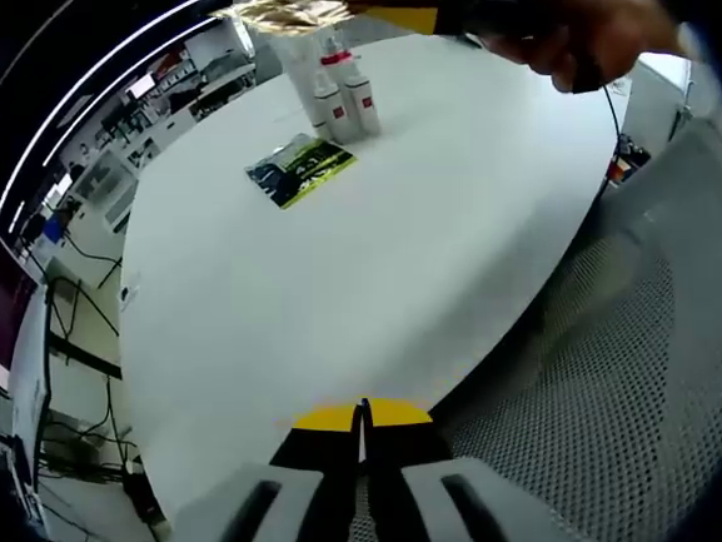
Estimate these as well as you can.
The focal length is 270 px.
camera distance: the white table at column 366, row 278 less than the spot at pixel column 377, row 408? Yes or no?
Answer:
No
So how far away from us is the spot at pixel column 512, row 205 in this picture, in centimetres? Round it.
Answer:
23 centimetres
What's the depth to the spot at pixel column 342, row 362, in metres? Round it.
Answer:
0.19 metres
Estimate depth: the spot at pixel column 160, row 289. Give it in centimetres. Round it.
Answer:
29 centimetres
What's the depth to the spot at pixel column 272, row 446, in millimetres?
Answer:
160 millimetres
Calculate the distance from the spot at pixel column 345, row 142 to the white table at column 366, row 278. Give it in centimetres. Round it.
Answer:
23 centimetres
